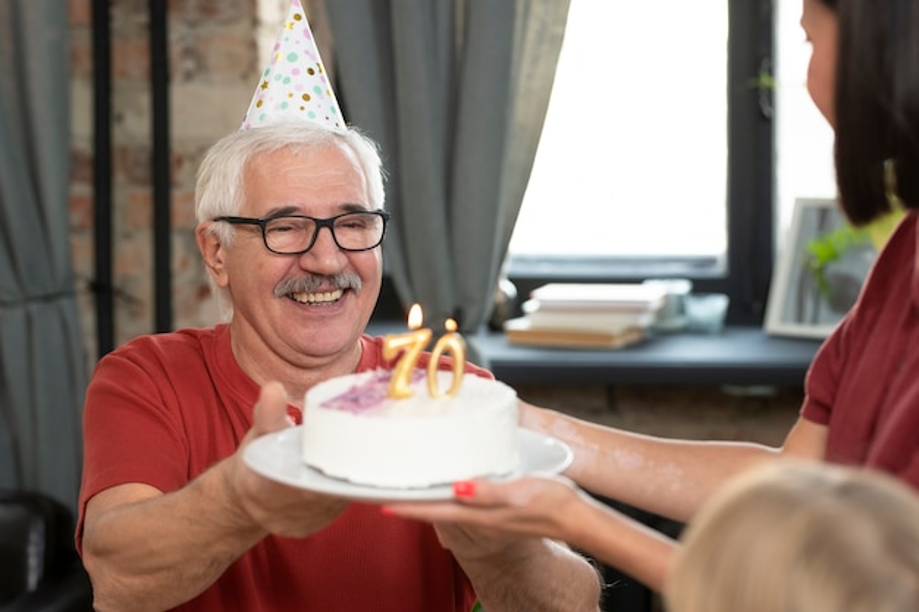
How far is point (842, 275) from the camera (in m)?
3.35
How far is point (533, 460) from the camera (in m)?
1.43
